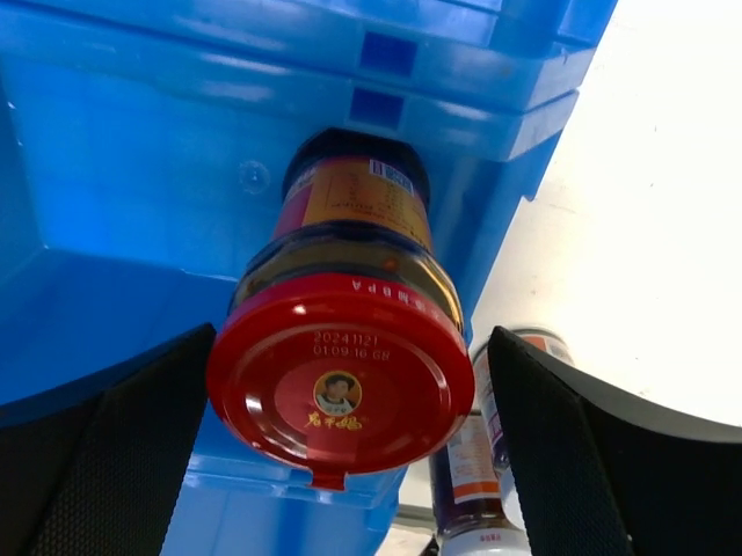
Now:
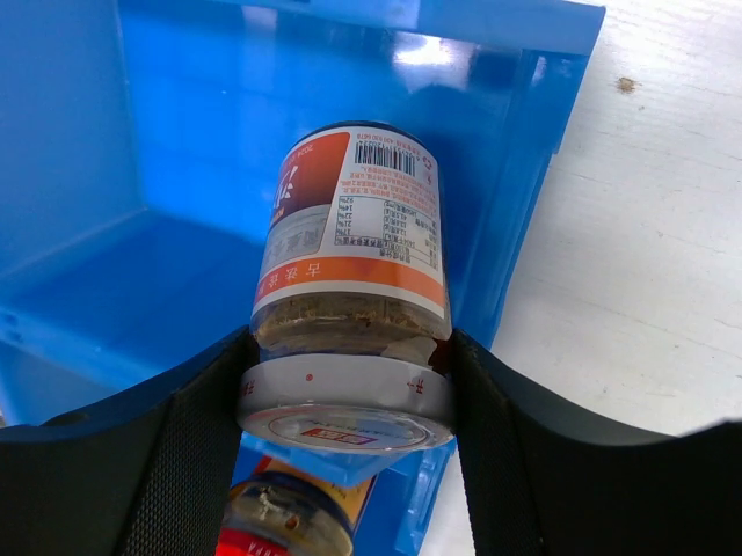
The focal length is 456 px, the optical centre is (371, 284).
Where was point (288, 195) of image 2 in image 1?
moved
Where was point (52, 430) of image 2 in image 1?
on the gripper
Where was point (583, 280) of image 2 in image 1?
out of view
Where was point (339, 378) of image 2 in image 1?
moved
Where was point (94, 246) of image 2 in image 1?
out of view
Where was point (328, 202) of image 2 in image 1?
moved
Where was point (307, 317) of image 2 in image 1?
moved
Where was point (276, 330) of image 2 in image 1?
moved
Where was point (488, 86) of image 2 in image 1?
out of view
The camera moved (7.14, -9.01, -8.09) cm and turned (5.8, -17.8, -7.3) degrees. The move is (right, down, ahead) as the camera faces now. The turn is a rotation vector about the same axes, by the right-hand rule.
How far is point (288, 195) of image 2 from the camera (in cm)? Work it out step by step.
Match in image 1: it moved, so can't triangulate
Estimated depth ≈ 14.7 cm
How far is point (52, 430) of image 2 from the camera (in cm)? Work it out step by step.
Match in image 1: it moves with the camera, so can't triangulate
Estimated depth ≈ 6.7 cm
